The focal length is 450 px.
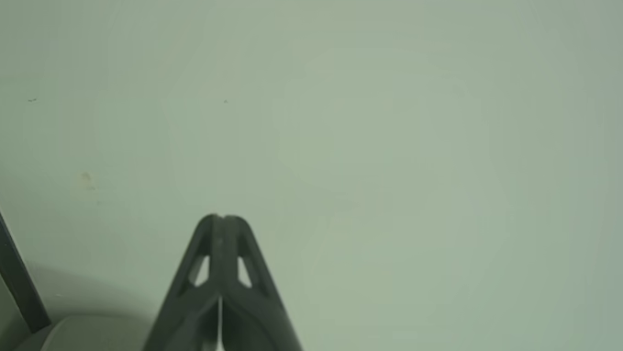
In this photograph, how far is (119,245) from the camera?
2.136 feet

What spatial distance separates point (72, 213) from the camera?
614 millimetres

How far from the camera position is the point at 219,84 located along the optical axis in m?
0.56

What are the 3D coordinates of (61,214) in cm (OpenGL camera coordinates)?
(-37.1, -5.6, -61.2)

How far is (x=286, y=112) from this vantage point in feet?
1.93

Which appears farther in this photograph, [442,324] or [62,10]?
[442,324]

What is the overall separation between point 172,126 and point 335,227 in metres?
0.28

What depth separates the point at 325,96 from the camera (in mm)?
586

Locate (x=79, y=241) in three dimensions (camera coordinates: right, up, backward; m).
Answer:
(-0.358, -0.101, -0.637)

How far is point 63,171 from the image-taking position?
1.910ft

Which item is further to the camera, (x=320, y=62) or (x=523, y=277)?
(x=523, y=277)

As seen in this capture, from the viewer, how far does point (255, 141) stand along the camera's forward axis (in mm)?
602

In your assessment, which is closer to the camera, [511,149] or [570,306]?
[511,149]

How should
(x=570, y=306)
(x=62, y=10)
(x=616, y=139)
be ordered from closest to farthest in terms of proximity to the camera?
(x=62, y=10), (x=616, y=139), (x=570, y=306)

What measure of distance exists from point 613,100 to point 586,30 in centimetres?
9.1

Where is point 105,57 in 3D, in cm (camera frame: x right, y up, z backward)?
(-25.0, 14.7, -52.1)

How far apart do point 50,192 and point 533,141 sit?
64.6 centimetres

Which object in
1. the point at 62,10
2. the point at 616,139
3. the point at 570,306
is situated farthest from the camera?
the point at 570,306

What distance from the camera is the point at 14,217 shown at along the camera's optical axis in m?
0.60

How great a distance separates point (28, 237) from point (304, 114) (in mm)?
461

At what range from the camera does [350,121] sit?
0.61 meters

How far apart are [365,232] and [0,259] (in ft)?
1.92

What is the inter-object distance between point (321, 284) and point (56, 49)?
1.689 feet
